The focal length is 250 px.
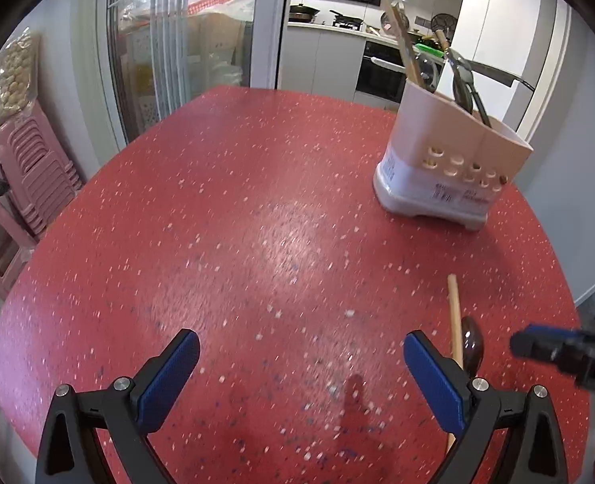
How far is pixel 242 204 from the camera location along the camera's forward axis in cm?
23.5

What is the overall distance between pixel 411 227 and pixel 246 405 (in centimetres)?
22.3

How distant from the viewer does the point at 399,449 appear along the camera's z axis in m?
0.106

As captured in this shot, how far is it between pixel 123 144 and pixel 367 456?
47.11 inches

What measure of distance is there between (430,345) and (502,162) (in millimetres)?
217

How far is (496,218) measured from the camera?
28.8 cm

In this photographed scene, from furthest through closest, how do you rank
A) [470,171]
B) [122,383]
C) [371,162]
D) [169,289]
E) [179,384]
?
[371,162], [470,171], [169,289], [179,384], [122,383]

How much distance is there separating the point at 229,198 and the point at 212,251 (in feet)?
0.220

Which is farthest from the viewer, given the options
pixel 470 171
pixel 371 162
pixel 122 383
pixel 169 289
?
pixel 371 162

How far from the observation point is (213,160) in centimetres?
28.5

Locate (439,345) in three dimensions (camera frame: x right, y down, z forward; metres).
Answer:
(0.111, 0.079, 0.157)

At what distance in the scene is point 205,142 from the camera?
31.7 cm

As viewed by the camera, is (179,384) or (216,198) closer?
(179,384)

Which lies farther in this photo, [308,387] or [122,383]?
[308,387]

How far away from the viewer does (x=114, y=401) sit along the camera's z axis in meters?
0.049

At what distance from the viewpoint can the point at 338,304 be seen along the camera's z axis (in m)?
0.175

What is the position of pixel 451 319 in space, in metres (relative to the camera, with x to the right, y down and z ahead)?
(0.132, 0.064, 0.173)

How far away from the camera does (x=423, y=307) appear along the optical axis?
179 mm

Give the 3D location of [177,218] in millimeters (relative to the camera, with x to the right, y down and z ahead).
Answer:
(-115, -24, 216)

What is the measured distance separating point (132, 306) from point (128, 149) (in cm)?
29.2

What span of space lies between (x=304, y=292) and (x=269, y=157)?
0.191 m

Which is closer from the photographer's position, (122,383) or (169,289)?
(122,383)

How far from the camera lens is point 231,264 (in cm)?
18.8
